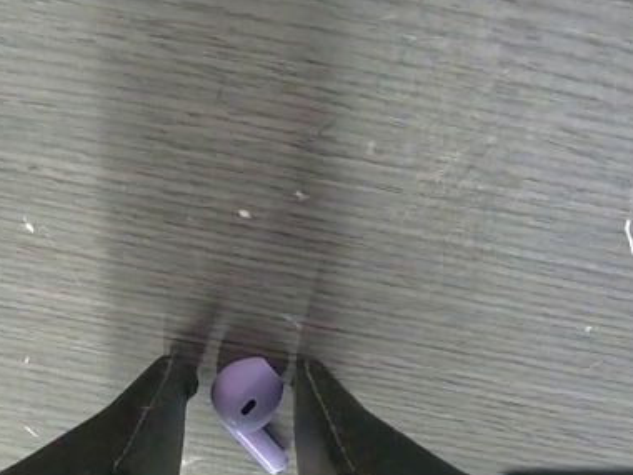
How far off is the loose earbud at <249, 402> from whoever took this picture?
5.7 in

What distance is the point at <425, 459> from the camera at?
3.4 in

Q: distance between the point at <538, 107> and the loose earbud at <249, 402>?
3.3 in

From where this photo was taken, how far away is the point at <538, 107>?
5.0 in

